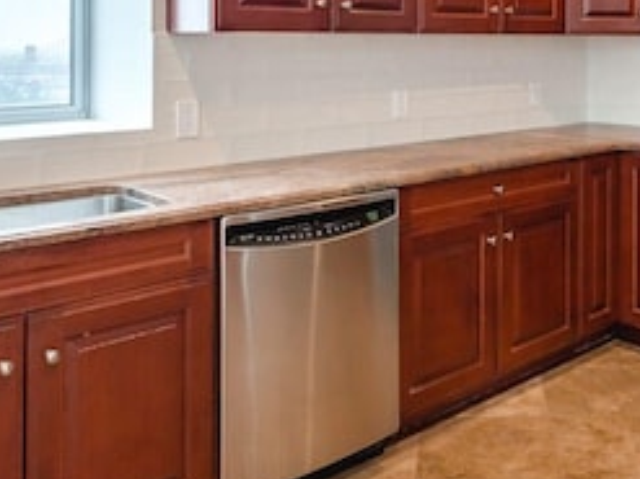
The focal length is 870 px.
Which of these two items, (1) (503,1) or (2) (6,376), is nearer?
(2) (6,376)

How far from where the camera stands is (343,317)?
2829mm

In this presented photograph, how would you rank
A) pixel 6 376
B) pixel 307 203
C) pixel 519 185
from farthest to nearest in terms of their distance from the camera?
pixel 519 185
pixel 307 203
pixel 6 376

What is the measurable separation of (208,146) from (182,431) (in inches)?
41.4

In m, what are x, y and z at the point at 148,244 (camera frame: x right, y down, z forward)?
(-0.44, 0.00, 2.46)

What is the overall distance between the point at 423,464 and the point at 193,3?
1685 millimetres

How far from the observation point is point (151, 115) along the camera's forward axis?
10.1 feet

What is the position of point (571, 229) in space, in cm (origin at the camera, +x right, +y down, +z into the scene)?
(107, -4, 363)

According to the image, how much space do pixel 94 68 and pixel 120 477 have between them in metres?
1.47

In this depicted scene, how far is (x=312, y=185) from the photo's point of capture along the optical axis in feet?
9.15

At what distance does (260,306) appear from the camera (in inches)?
104

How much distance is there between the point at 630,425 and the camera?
3.14 metres

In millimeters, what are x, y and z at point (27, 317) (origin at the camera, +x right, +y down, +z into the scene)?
(-677, 170, 2307)

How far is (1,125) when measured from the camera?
3108 millimetres

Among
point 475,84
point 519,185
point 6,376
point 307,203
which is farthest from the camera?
point 475,84

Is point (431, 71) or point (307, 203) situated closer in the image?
point (307, 203)

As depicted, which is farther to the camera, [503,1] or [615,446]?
[503,1]

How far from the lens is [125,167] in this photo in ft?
9.93

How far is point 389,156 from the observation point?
3.42 metres

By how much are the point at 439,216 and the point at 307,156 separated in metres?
0.63

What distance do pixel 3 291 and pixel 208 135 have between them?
44.3 inches

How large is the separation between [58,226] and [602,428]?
1.97m

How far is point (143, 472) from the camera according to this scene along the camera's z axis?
101 inches
